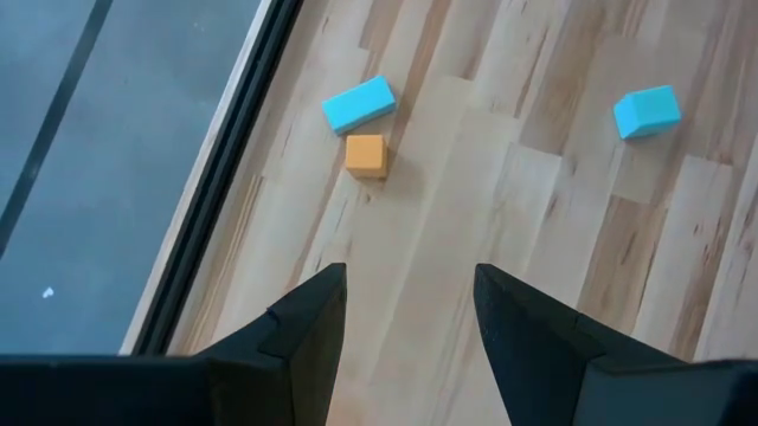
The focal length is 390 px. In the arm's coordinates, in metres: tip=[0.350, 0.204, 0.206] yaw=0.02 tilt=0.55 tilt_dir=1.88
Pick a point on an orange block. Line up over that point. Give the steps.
Orange block: pixel (366, 154)
Going straight down, the gripper lands at: (440, 283)
Error right in the picture ≈ -0.056 m
Error up in the picture ≈ 0.105 m
Picture right, in the arm's axes = (cos(yaw), sin(yaw)) = (cos(0.02), sin(0.02)) = (1.000, 0.020)
Picture up, in the arm's axes = (-sin(yaw), cos(yaw)) = (-0.020, 1.000)
Move = error right × picture right + error up × picture up = -0.056 × (1.000, 0.020) + 0.105 × (-0.020, 1.000) = (-0.058, 0.104) m
Target = tip + move = (0.350, 0.204) + (-0.058, 0.104) = (0.292, 0.308) m
Distance to move = √((-0.058)² + 0.104²) = 0.119 m
Already lined up (within 0.02 m)? 0.119 ≥ 0.02, so no
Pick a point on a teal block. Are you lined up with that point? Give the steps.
Teal block: pixel (359, 102)
Going straight down, the gripper lands at: (440, 283)
Error right in the picture ≈ -0.066 m
Error up in the picture ≈ 0.158 m
Picture right, in the arm's axes = (cos(yaw), sin(yaw)) = (cos(0.02), sin(0.02)) = (1.000, 0.020)
Picture up, in the arm's axes = (-sin(yaw), cos(yaw)) = (-0.020, 1.000)
Move = error right × picture right + error up × picture up = -0.066 × (1.000, 0.020) + 0.158 × (-0.020, 1.000) = (-0.069, 0.157) m
Target = tip + move = (0.350, 0.204) + (-0.069, 0.157) = (0.281, 0.361) m
Distance to move = √((-0.069)² + 0.157²) = 0.171 m
Lined up (within 0.02 m)? 0.171 ≥ 0.02, so no
